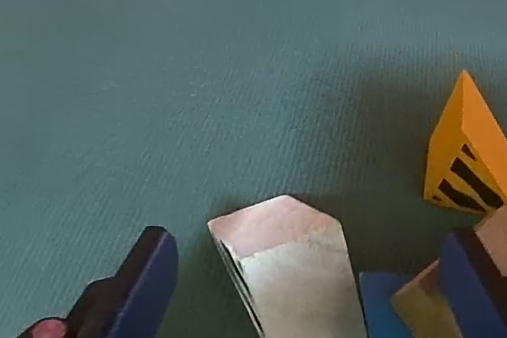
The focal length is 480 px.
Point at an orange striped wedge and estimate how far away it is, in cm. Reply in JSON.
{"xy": [470, 159], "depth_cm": 14.9}
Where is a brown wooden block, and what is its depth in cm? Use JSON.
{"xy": [505, 244], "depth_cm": 14.0}
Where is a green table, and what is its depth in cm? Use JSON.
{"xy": [73, 104], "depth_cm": 18.1}
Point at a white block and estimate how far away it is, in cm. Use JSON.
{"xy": [290, 280], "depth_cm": 12.0}
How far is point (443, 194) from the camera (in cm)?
16.5
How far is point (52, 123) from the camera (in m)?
0.173
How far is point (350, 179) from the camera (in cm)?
17.5
